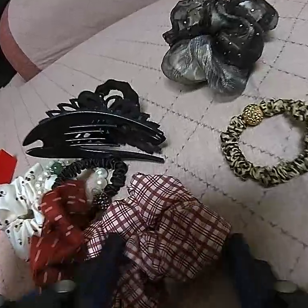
More than 310 mm between the camera and the grey sheer scrunchie located at <217, 45>?
(1) Yes
(2) No
2

camera to the maroon plaid scrunchie located at <165, 226> distance pls
(1) 240 mm
(2) 109 mm
(3) 23 mm
(4) 50 mm
2

How far away does the spot at <16, 279> sit from the point where this was shot?
(1) 271 mm
(2) 553 mm
(3) 190 mm
(4) 387 mm
3

Estimate how far from the lens the spot at <224, 132> is.
(1) 150 mm
(2) 72 mm
1

What is the distance between the camera and the spot at <98, 121>?
(1) 169 mm
(2) 80 mm
1

Checking: how far is the spot at <34, 110> from my camera right now?
(1) 3720 mm
(2) 793 mm
(3) 366 mm
(4) 1718 mm
3

